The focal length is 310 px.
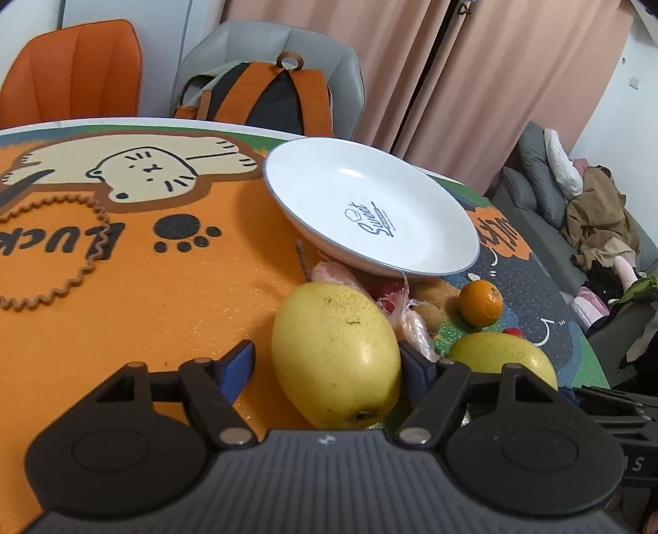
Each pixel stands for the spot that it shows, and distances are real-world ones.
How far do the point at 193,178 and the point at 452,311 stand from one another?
0.262 m

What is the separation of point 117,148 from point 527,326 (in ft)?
1.576

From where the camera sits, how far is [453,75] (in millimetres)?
1201

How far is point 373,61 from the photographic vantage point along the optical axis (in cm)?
117.0

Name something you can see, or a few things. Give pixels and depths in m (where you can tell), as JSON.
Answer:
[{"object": "cartoon-cat mat", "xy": [123, 267], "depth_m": 0.172}, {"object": "backpack", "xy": [267, 95], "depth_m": 0.560}, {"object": "orange chair", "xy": [74, 74]}, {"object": "white plate", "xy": [370, 206], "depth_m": 0.300}, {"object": "yellow pear", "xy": [335, 353], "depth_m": 0.114}]

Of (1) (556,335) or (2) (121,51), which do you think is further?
(2) (121,51)

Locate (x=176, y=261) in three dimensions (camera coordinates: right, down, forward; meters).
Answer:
(-0.100, -0.008, 0.190)

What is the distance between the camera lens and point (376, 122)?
1.393m

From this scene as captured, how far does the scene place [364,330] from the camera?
0.122 m

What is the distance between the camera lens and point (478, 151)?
5.207 feet

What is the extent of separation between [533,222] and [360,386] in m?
1.894

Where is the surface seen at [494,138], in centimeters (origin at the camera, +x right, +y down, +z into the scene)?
(103.1, -82.6, 152.5)

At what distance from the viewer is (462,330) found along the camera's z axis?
22.5 centimetres

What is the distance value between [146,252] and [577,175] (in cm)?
222.7

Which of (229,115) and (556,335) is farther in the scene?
(229,115)

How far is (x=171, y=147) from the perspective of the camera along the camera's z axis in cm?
29.2

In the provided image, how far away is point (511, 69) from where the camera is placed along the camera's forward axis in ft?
3.836

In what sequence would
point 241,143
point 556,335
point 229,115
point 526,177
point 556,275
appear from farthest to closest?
point 526,177
point 556,275
point 229,115
point 241,143
point 556,335
